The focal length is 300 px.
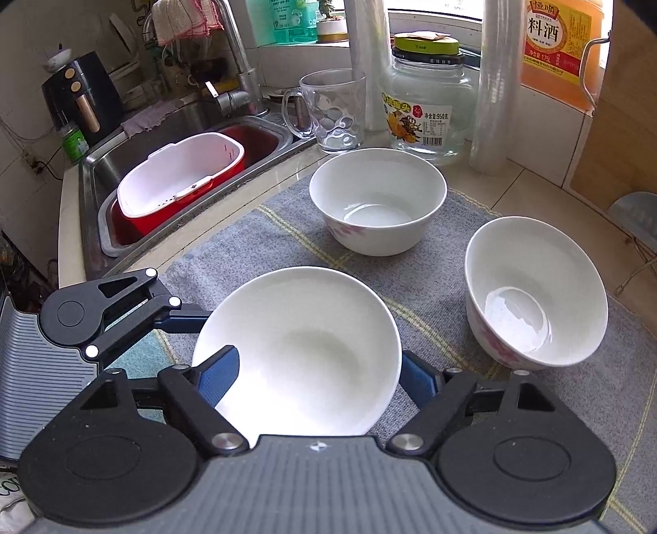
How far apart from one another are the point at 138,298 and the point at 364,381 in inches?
5.63

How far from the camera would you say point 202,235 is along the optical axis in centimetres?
30.9

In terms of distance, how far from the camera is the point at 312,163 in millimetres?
359

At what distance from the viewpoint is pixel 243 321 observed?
0.533 feet

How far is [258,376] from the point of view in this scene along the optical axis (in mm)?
161

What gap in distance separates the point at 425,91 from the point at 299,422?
12.41 inches

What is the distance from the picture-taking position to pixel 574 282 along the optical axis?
0.163 m

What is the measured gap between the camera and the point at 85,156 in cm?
62.8

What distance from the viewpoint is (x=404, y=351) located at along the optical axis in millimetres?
129

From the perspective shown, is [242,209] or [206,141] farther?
[206,141]

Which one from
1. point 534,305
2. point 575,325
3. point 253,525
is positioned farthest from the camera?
point 534,305

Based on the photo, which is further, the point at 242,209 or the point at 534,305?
the point at 242,209

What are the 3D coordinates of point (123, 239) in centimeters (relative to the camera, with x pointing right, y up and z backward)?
(-27.2, 5.9, -36.7)

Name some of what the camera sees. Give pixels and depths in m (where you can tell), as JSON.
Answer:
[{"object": "clear glass mug", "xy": [333, 111]}, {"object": "lidded glass jar", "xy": [427, 103]}, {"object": "steel sink", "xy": [185, 123], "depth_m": 0.733}]

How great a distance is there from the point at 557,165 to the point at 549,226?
0.618 ft

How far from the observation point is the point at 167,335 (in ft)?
0.766

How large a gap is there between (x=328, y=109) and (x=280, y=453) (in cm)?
34.5

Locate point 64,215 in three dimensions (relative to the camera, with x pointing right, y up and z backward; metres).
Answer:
(-0.505, 0.133, -0.446)
